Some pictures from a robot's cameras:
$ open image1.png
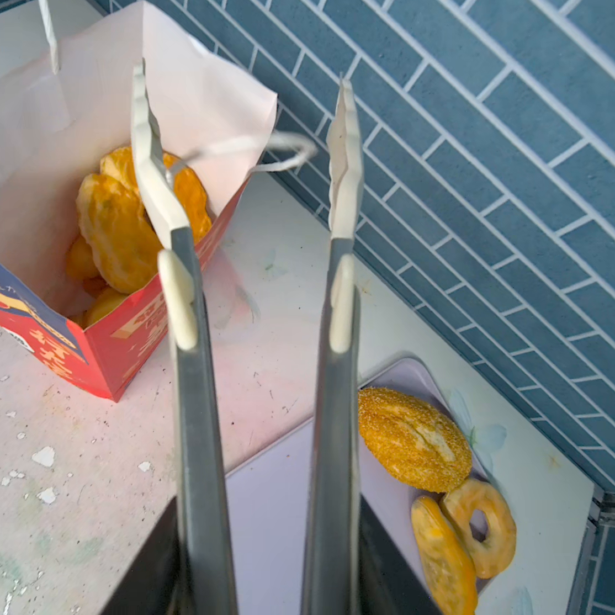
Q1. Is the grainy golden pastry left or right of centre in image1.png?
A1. right

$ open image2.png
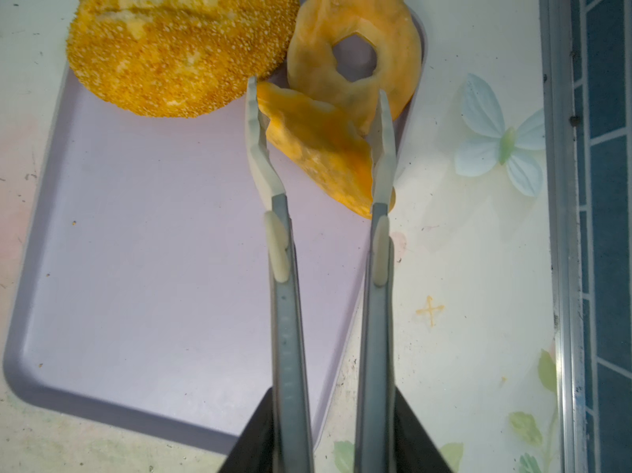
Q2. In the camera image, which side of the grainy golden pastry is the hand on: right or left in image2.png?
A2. right

